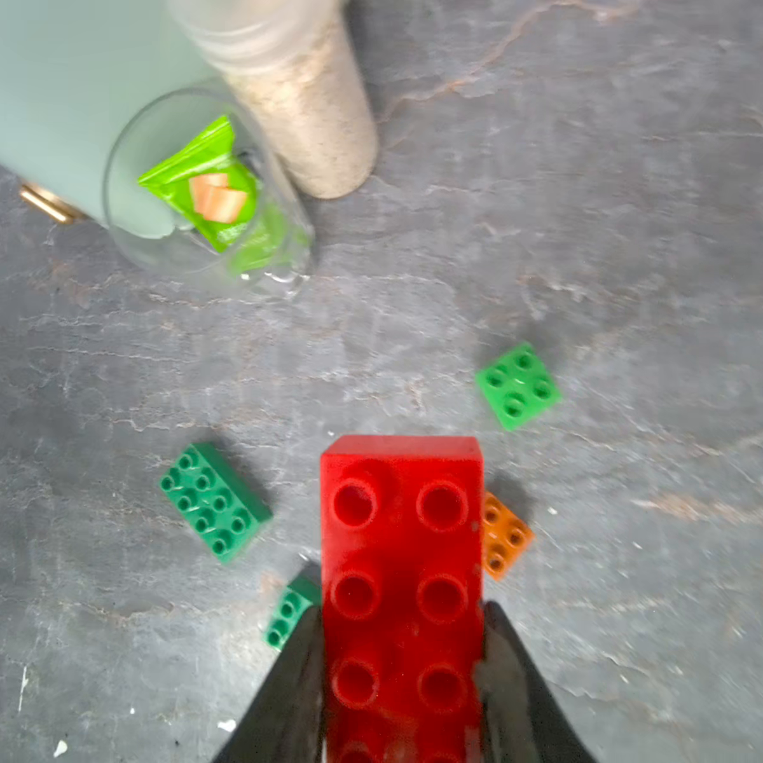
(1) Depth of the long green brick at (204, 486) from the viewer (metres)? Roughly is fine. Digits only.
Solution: 0.25
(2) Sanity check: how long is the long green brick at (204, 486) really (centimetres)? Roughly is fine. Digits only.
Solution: 6
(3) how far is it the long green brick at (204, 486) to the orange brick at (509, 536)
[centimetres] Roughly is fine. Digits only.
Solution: 18
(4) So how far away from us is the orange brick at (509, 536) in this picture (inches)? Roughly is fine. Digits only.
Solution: 9
